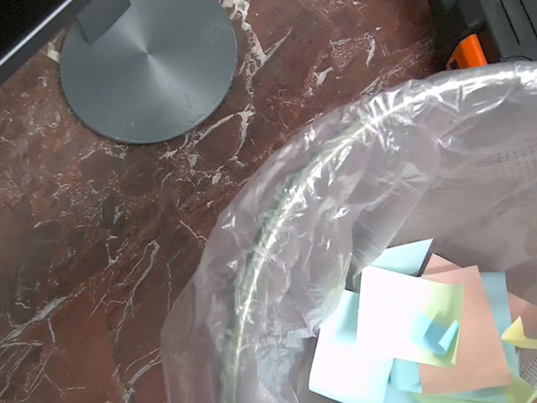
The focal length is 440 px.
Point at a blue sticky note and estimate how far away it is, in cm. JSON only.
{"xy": [347, 367], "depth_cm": 30.0}
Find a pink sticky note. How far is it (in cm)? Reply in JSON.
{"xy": [479, 370], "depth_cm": 27.1}
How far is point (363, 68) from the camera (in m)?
0.48
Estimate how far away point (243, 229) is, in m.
0.16
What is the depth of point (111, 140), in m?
0.47
